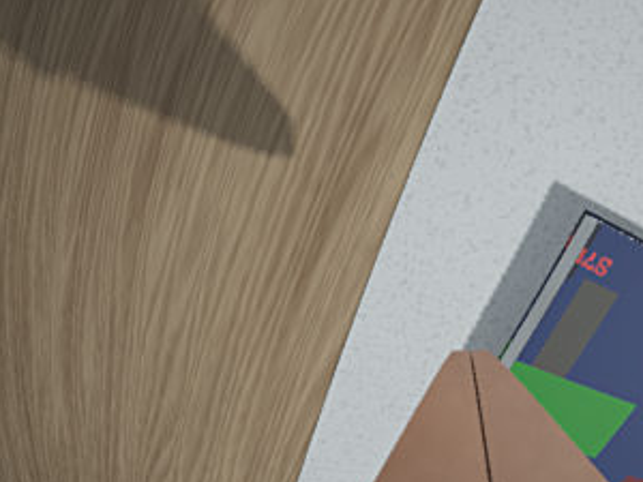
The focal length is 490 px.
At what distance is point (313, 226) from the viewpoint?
25.4 cm

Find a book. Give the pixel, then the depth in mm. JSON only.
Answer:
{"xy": [635, 354], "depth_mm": 213}

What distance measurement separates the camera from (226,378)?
300 mm

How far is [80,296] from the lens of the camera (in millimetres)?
306

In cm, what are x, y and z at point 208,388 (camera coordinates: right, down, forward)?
(-7.6, 9.4, 30.7)

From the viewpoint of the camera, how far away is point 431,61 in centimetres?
21.4

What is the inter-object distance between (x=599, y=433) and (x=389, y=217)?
0.174m

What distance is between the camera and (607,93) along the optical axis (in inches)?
7.77

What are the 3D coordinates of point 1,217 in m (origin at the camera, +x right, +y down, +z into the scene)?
(-0.231, -0.019, 0.303)

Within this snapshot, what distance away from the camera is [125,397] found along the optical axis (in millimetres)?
329

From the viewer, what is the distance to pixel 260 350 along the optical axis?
28.7cm

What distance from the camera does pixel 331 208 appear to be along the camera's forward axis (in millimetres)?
249
